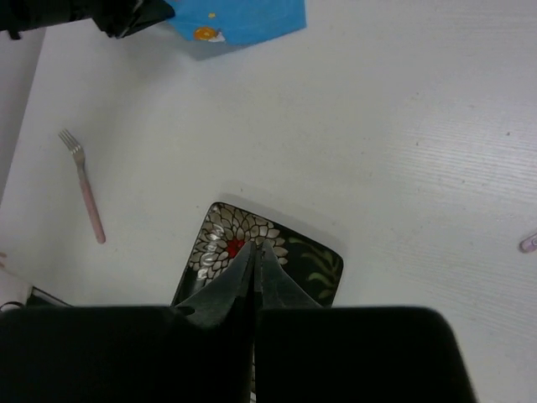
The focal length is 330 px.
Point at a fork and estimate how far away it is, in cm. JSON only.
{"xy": [77, 151], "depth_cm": 58.2}
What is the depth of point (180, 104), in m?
0.50
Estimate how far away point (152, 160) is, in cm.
51.1
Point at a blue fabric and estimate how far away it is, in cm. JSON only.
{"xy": [233, 21], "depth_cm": 44.3}
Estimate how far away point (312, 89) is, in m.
0.42
